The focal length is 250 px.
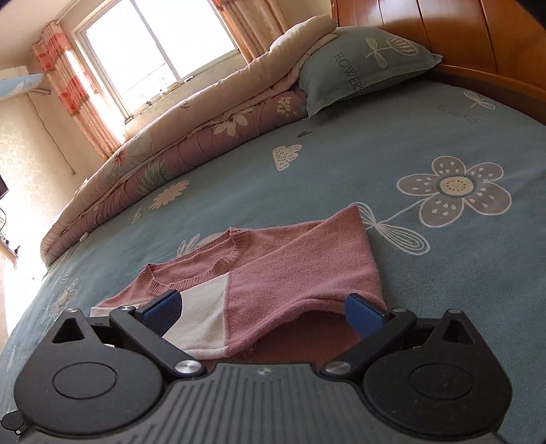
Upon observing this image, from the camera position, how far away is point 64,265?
2.697 feet

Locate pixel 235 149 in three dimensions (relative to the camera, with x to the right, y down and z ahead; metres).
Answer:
(-0.089, -0.271, 0.772)

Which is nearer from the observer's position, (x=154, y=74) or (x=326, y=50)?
(x=326, y=50)

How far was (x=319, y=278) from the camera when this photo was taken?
0.236 meters

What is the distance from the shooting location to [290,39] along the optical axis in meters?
0.609

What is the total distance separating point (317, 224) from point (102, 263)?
1.901ft

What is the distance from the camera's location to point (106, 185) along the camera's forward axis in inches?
34.38

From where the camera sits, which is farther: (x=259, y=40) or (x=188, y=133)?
(x=259, y=40)

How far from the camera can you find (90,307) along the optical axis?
444 mm

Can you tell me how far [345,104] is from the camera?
62.3 cm

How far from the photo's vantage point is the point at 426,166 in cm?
29.9

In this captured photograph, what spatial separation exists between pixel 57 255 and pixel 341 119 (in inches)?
57.77

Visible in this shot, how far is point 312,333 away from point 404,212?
0.575 ft

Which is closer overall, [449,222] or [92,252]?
[449,222]

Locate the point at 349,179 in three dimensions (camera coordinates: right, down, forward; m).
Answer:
(0.129, -0.083, 0.360)

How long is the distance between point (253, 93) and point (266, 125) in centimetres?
11.9

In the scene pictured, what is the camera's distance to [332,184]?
36.8 centimetres

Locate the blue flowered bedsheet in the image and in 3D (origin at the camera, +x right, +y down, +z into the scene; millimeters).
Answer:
[375, 163], at (174, -111, 358)
